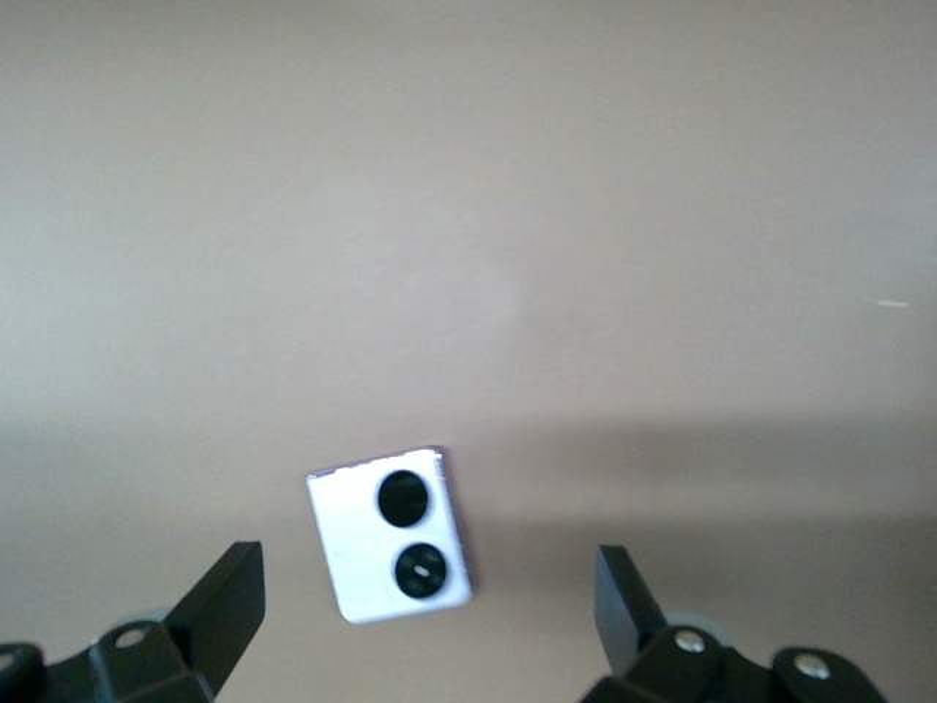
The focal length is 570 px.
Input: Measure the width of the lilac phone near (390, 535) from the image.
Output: 79 millimeters
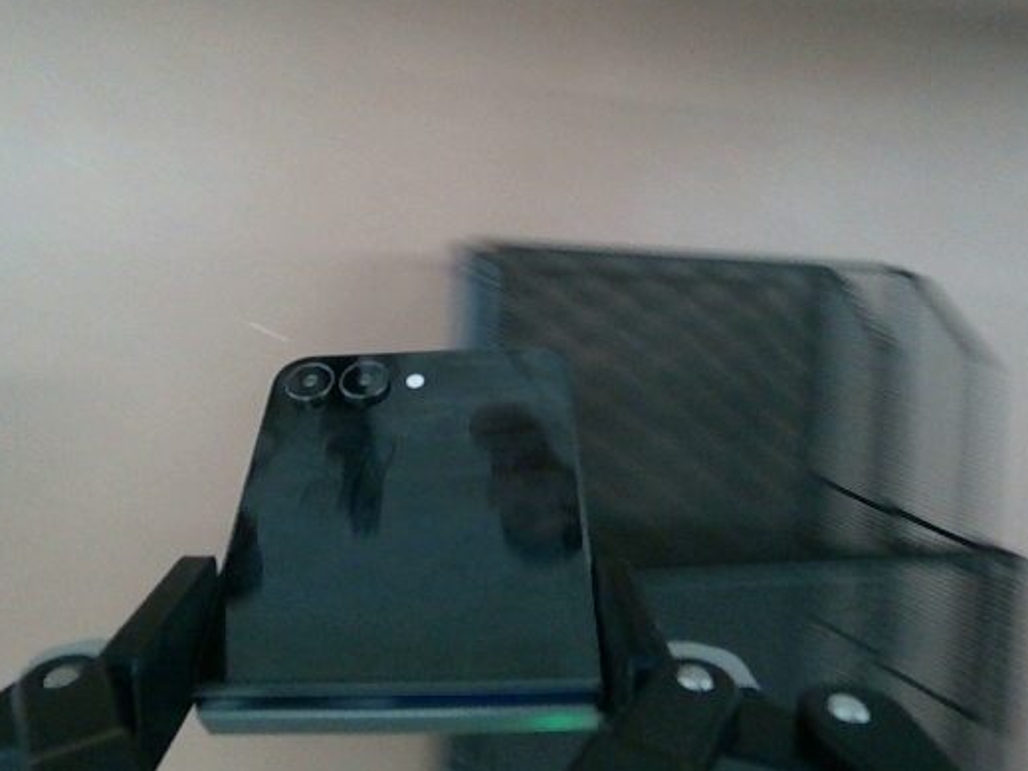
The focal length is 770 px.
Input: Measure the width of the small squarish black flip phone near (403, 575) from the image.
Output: 68 millimeters
